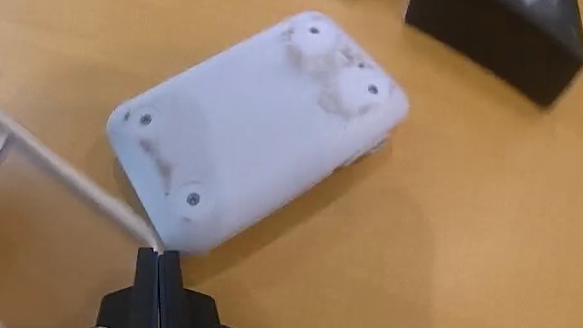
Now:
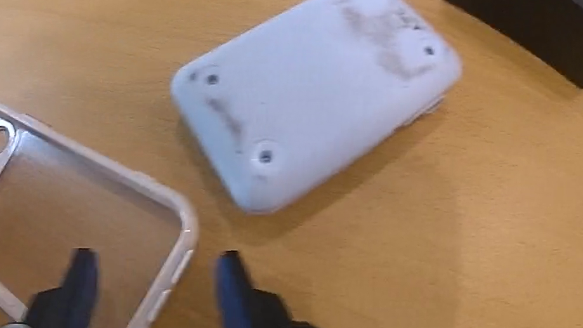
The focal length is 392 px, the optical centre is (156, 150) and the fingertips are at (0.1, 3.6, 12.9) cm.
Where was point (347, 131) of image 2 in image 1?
[281, 173]
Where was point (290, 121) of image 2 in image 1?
[222, 163]
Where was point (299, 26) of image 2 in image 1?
[240, 65]
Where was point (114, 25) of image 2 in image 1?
[87, 42]
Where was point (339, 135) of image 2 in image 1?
[272, 177]
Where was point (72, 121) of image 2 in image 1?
[44, 132]
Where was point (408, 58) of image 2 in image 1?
[349, 98]
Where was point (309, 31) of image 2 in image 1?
[249, 70]
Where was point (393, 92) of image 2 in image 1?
[332, 133]
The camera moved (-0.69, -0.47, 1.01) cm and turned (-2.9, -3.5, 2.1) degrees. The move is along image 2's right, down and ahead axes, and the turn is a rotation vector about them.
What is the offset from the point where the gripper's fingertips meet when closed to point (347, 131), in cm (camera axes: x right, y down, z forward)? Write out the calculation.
Same point in image 1: (281, 173)
Lens distortion: too large to triangulate
Depth by eye ≈ 11.5 cm
Right of the camera ≈ 6.2 cm
Down from the camera ≈ -0.6 cm
Offset = (right, down, depth) − fingertips = (6.2, -0.6, 11.5) − (0.1, 3.6, 12.9) = (6.1, -4.2, -1.4) cm
Is that point where the fingertips would close? no
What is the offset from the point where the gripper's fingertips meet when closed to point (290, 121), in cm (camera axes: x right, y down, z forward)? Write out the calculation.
Same point in image 1: (222, 163)
Lens distortion: too large to triangulate
Depth by eye ≈ 12.1 cm
Right of the camera ≈ 4.4 cm
Down from the camera ≈ -0.9 cm
Offset = (right, down, depth) − fingertips = (4.4, -0.9, 12.1) − (0.1, 3.6, 12.9) = (4.3, -4.5, -0.8) cm
Is that point where the fingertips would close? no
